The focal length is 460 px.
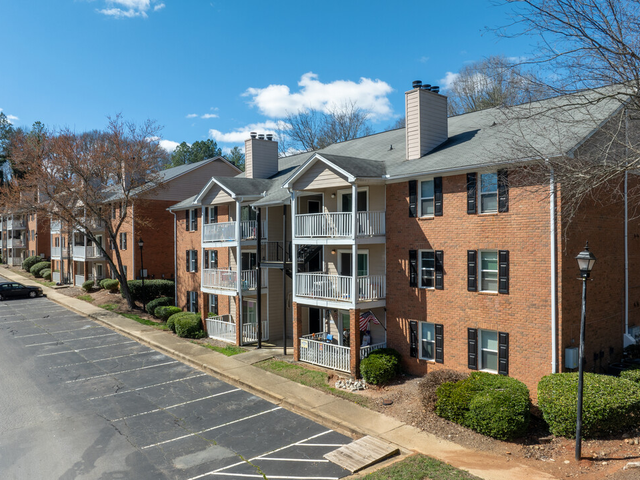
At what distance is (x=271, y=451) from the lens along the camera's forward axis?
38.2ft

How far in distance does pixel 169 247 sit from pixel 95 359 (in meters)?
16.9

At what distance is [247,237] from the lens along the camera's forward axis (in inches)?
907

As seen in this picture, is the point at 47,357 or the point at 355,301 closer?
the point at 355,301

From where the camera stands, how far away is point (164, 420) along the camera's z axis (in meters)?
13.5

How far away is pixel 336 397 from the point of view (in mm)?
15353

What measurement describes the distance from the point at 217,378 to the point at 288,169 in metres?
13.4

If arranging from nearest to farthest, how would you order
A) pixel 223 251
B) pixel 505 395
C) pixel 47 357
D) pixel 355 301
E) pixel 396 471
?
1. pixel 396 471
2. pixel 505 395
3. pixel 355 301
4. pixel 47 357
5. pixel 223 251

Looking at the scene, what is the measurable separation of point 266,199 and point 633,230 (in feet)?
49.4

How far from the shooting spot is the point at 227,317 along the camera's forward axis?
2525 centimetres

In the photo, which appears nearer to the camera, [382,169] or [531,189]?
[531,189]

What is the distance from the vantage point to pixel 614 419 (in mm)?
10993

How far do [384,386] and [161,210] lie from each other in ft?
83.4

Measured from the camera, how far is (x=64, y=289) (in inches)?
1627

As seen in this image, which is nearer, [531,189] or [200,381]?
[531,189]

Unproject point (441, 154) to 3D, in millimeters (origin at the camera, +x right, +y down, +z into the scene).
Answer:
(4438, -3145, 16794)

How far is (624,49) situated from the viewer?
33.9 ft

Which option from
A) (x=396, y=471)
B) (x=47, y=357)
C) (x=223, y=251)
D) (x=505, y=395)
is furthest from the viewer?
(x=223, y=251)

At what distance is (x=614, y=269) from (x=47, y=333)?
89.0 ft

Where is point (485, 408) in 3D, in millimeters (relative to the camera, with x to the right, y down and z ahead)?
(4332, 4420, 12035)

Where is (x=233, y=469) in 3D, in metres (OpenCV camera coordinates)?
(-2.03, 5.38, 10.69)

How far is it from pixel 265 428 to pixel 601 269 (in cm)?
1187

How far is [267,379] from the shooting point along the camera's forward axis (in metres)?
17.2
